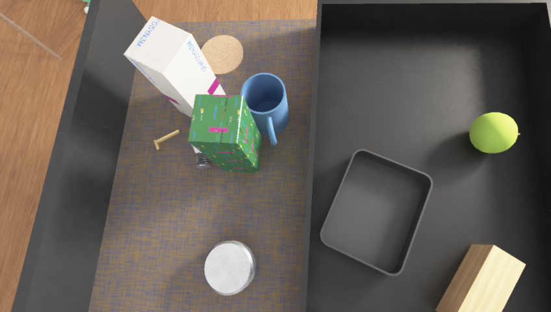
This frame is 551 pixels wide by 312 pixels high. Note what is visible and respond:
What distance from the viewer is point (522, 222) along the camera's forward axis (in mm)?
499

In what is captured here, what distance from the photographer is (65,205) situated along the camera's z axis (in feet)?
1.57

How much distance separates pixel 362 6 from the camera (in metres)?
0.56

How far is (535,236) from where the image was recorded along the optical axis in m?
0.49

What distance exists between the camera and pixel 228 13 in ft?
5.47

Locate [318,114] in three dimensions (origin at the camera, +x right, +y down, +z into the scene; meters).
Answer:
(0.082, -0.081, 0.585)

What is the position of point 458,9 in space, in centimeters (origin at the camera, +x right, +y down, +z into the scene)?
(33.3, -26.7, 55.1)

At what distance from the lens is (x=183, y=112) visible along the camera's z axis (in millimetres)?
610

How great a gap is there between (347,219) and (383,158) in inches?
4.77

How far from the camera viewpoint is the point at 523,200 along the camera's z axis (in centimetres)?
50.7

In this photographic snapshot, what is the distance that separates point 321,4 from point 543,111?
1.398 feet

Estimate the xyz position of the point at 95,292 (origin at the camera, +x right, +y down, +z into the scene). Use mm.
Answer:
(-323, 245, 542)

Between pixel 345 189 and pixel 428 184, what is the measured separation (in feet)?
0.44

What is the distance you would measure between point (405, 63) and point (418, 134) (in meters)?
0.15

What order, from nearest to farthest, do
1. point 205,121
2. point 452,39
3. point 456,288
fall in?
point 205,121 → point 456,288 → point 452,39

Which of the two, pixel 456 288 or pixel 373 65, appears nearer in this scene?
pixel 456 288

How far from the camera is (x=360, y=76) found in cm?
59.7

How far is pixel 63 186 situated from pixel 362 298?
50.8 cm

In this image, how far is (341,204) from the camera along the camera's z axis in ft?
1.75

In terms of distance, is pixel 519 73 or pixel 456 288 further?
pixel 519 73

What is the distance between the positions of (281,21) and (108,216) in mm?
529

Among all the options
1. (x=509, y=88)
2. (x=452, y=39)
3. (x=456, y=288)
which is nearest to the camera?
(x=456, y=288)

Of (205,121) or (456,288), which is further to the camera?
(456,288)
